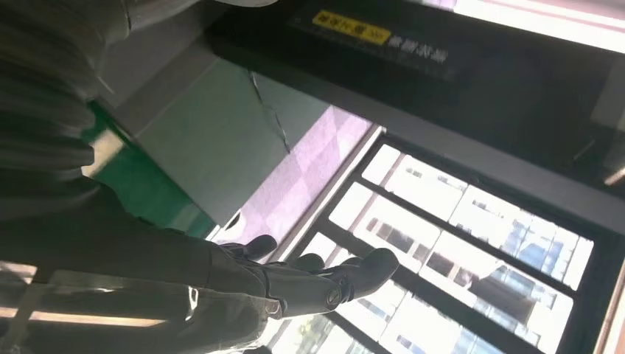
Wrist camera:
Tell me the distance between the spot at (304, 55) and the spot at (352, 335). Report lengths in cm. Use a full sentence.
The vector from the spot at (304, 55) to the spot at (352, 335) has a length of 220.4 cm.
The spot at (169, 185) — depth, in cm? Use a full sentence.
Looking through the camera, the spot at (169, 185) is about 50.2 cm away.
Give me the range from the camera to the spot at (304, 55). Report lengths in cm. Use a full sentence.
In camera coordinates, the spot at (304, 55) has a depth of 30.8 cm.
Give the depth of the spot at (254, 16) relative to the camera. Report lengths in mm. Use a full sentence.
From the viewpoint of this photo, the spot at (254, 16) is 358 mm away.
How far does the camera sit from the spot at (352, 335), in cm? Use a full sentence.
The spot at (352, 335) sits 215.0 cm from the camera.
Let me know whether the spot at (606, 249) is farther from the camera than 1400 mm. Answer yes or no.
Yes
